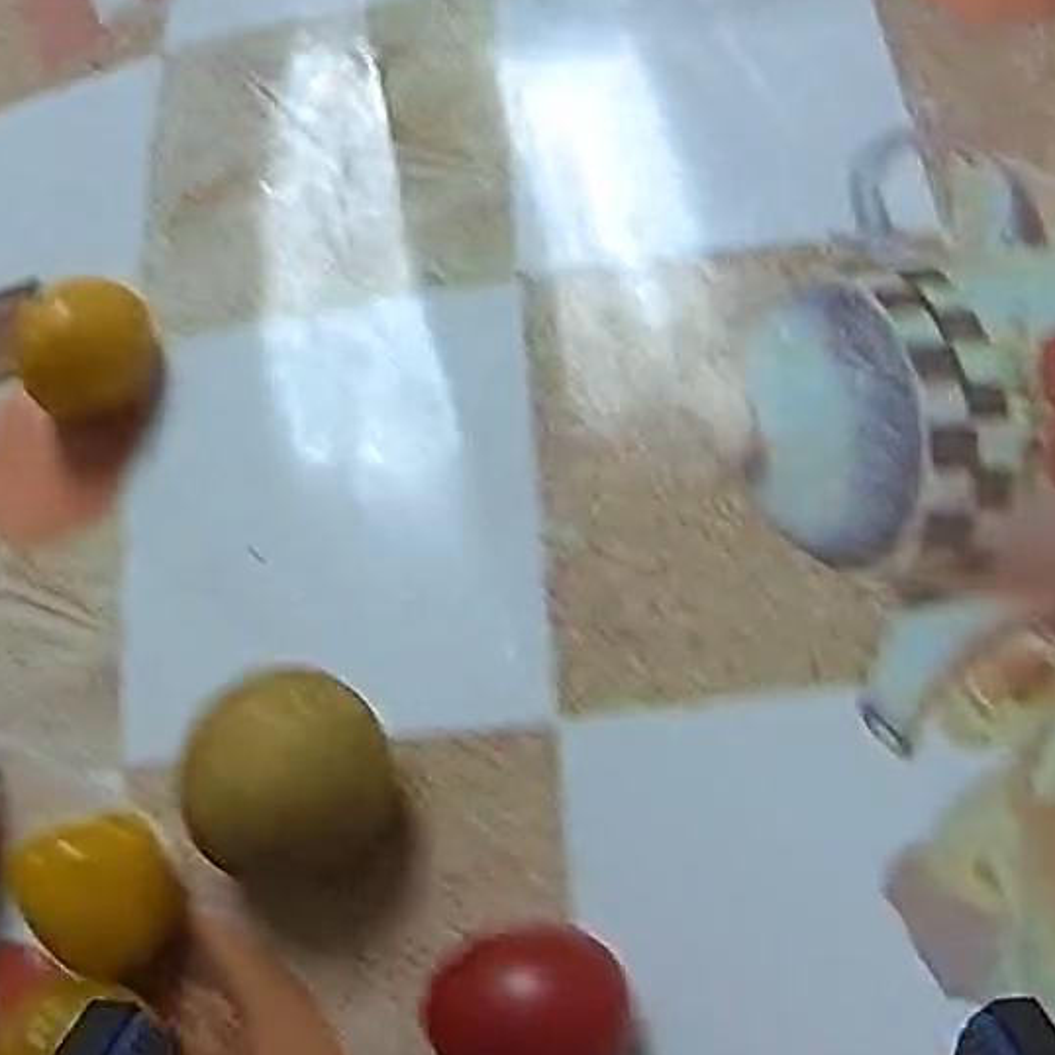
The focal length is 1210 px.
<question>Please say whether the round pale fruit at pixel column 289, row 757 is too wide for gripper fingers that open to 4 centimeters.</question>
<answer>nope</answer>
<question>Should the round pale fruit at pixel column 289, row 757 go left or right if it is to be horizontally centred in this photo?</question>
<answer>right</answer>
